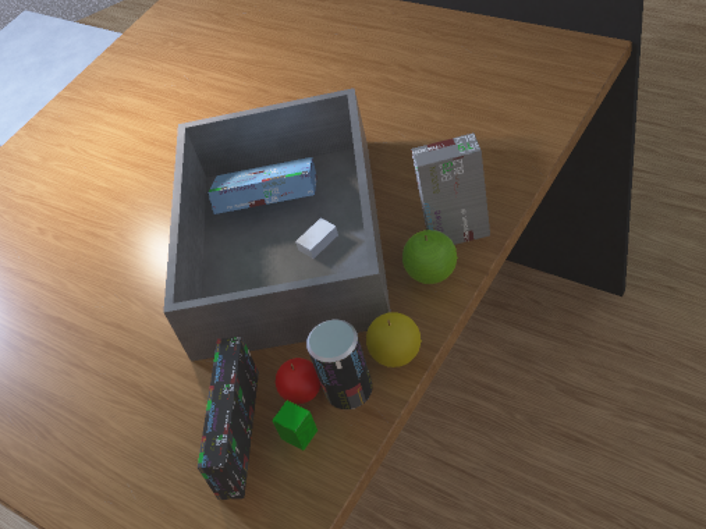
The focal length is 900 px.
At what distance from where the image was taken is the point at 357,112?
1423 mm

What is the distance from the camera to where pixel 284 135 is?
1.510 metres

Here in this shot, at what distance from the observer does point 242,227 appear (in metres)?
1.470

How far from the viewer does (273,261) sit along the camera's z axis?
55.51 inches

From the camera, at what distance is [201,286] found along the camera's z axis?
4.593ft

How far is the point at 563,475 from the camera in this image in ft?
6.170

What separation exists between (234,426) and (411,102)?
2.358 ft

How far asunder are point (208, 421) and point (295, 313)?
0.661ft

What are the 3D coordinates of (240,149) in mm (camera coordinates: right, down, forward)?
(-192, -196, 1525)

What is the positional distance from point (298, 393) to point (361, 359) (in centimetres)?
10.2

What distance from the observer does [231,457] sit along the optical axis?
1121mm

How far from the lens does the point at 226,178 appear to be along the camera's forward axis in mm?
1483

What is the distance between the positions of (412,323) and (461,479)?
2.633ft

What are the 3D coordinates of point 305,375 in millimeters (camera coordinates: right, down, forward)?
(-63, 147, 1198)
